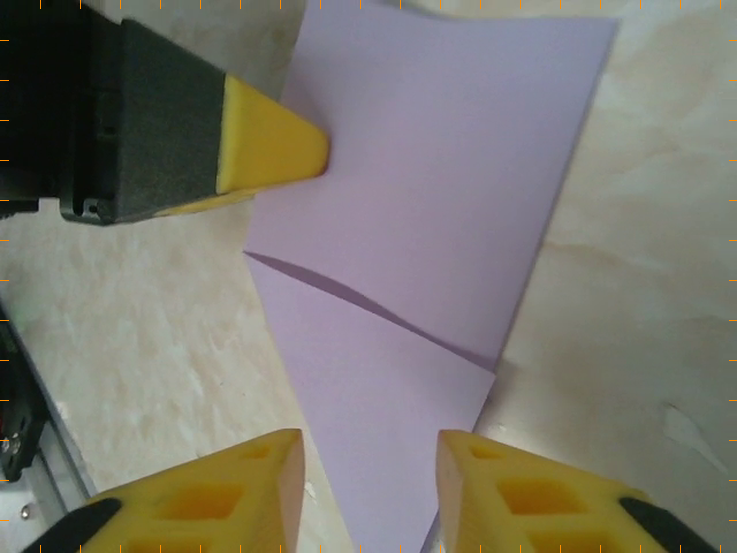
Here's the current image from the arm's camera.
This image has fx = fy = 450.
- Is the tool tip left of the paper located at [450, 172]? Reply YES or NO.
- YES
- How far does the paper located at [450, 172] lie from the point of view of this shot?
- about 146 mm
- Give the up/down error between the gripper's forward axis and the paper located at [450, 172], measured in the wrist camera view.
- up by 40 mm
